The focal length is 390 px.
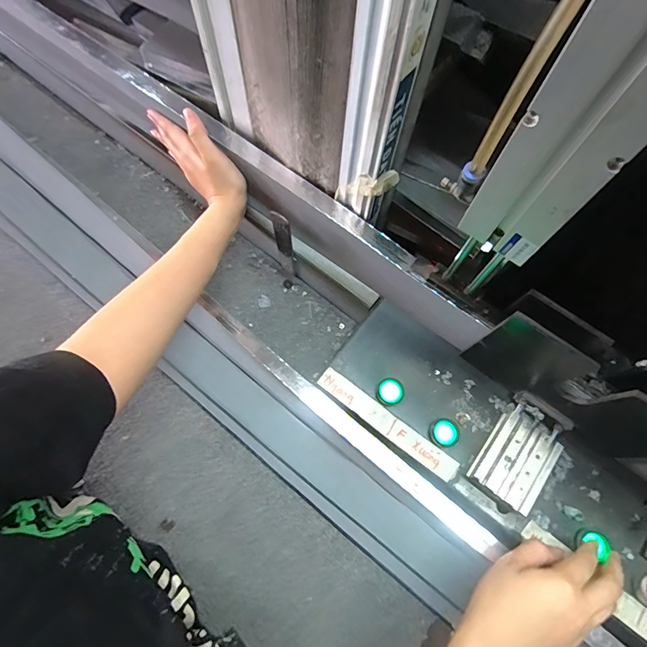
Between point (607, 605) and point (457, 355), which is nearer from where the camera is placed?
point (607, 605)

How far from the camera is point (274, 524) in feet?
1.49

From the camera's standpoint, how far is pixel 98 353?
34.2cm

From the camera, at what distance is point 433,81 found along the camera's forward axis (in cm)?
32.2

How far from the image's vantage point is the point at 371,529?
16.56 inches

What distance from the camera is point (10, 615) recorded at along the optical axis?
187 mm

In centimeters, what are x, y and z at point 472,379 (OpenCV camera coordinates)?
(16.6, 6.2, 43.2)

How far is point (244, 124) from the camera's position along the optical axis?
426 millimetres

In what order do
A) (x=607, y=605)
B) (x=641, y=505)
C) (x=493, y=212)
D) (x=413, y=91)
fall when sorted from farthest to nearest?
(x=641, y=505), (x=607, y=605), (x=413, y=91), (x=493, y=212)

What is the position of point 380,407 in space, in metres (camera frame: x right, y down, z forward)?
(0.062, 0.090, 0.419)

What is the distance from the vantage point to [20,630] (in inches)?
7.31

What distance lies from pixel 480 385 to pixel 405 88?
30.5 cm

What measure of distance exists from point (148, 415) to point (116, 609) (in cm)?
28.6

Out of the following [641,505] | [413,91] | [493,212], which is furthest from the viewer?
[641,505]

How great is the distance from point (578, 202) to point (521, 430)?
0.831 feet

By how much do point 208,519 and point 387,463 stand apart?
225mm

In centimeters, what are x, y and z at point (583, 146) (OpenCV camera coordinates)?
(12.8, -8.7, 19.0)

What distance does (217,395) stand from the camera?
0.46 m

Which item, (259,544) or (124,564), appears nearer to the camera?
(124,564)

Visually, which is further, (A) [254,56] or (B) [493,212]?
(A) [254,56]

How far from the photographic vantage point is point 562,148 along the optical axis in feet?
0.65

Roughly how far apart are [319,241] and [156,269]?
0.18m

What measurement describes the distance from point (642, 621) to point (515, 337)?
0.933 feet
